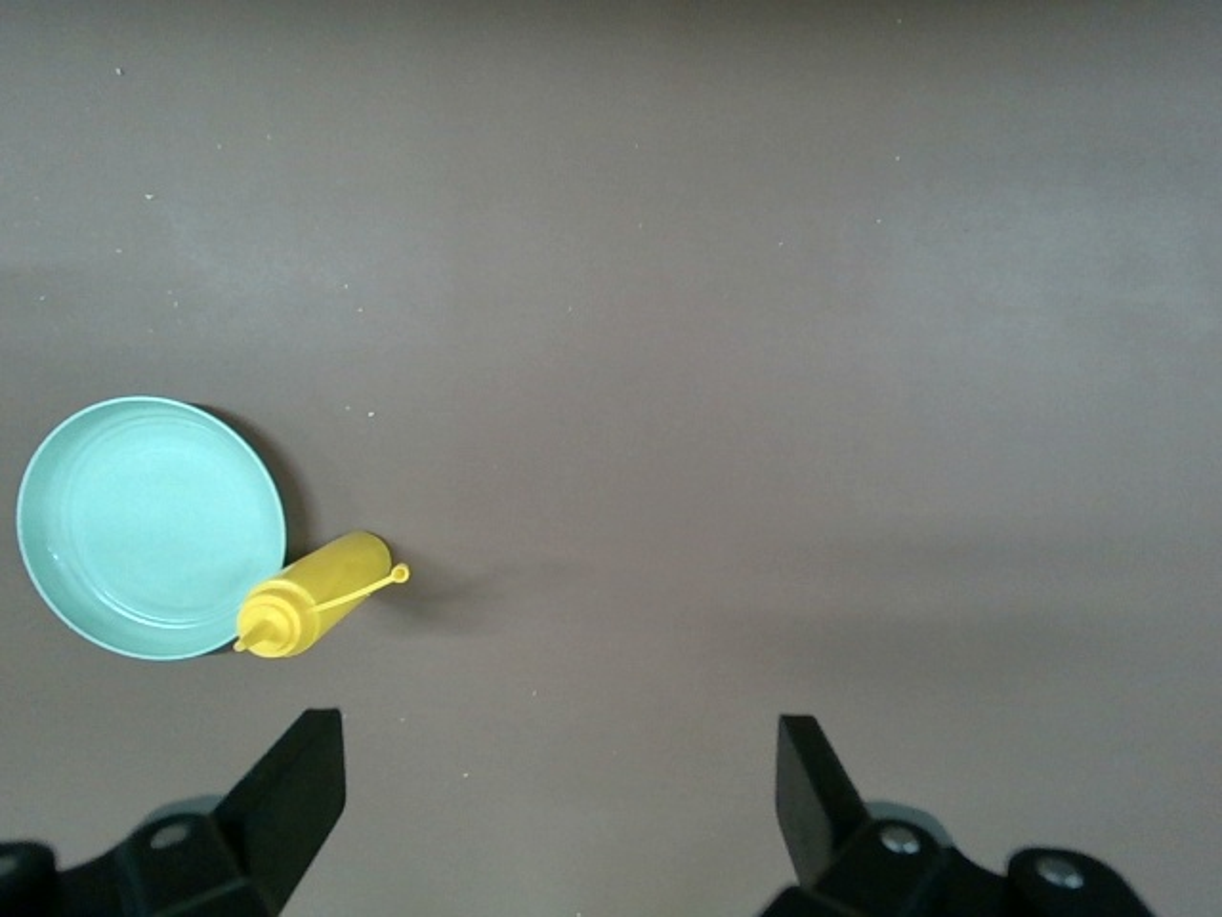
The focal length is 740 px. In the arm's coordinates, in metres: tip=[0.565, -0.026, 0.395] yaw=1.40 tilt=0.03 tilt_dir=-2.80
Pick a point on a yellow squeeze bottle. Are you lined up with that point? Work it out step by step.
Yellow squeeze bottle: at (294, 606)
Going straight down, the gripper lands at: (604, 493)
Error right in the picture ≈ -0.176 m
Error up in the picture ≈ -0.045 m
Picture right, in the arm's axes = (cos(yaw), sin(yaw)) = (cos(1.40), sin(1.40)) = (0.170, 0.985)
Picture up, in the arm's axes = (-sin(yaw), cos(yaw)) = (-0.985, 0.170)
Move = error right × picture right + error up × picture up = -0.176 × (0.170, 0.985) + (-0.045) × (-0.985, 0.170) = (0.014, -0.181) m
Target = tip + move = (0.565, -0.026) + (0.014, -0.181) = (0.579, -0.207) m
Distance to move = √(0.014² + (-0.181)²) = 0.182 m
Lined up (within 0.02 m)? 0.182 ≥ 0.02, so no
